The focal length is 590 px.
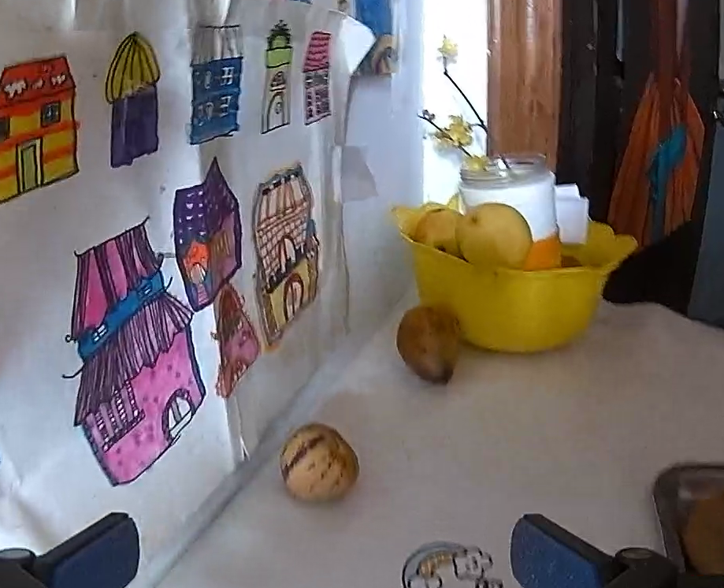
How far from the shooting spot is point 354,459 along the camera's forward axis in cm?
34.3

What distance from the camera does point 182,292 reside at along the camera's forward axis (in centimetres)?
26.7

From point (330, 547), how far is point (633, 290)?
973mm

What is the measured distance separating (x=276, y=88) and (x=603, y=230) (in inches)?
13.98

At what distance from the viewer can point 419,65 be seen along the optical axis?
1.789 feet

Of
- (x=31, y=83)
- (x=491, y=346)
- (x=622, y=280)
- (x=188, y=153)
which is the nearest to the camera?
(x=31, y=83)

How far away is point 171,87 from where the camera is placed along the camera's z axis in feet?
0.771

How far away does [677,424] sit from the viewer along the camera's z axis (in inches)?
15.98

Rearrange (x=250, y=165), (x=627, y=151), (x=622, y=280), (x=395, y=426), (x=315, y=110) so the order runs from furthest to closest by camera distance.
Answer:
(x=622, y=280) > (x=627, y=151) > (x=395, y=426) > (x=315, y=110) > (x=250, y=165)

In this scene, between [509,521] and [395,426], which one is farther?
[395,426]

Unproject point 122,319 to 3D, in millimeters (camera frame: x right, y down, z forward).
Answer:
(-101, 9, 234)

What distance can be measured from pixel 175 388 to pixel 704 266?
1878mm

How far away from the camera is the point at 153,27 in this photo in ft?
0.710

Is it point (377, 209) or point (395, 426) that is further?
point (377, 209)

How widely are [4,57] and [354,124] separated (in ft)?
1.052

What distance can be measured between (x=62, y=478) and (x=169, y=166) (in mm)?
141

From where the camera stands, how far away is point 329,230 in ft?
1.362

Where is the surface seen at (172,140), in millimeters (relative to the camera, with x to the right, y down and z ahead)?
(-82, -70, 244)

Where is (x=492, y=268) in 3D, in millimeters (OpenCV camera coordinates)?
(98, -21, 434)

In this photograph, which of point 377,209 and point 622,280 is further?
point 622,280

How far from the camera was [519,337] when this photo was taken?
18.77 inches

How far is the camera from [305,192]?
0.375 metres

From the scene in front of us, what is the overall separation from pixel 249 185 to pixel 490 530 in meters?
0.240
